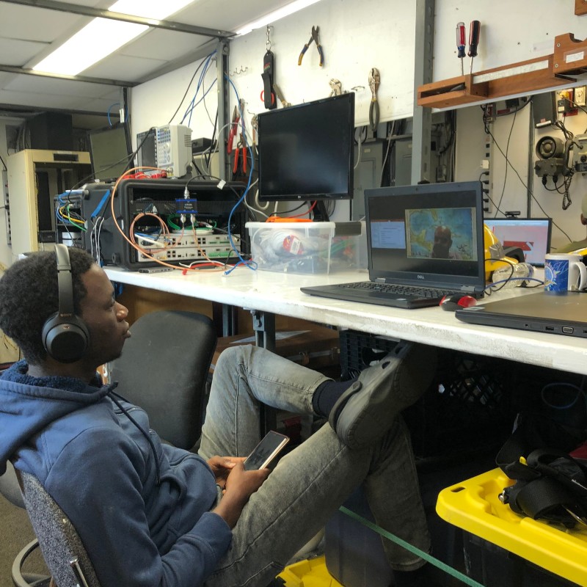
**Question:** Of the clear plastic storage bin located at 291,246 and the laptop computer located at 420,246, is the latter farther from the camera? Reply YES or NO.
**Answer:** NO

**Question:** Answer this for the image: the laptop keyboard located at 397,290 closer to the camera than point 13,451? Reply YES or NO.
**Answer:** NO

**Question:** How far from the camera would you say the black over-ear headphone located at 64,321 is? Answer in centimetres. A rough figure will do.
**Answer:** approx. 160 cm

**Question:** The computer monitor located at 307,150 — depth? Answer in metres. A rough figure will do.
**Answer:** approx. 2.77 m

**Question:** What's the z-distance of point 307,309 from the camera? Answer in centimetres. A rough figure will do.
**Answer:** approx. 200 cm

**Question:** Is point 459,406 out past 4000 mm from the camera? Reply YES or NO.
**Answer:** NO

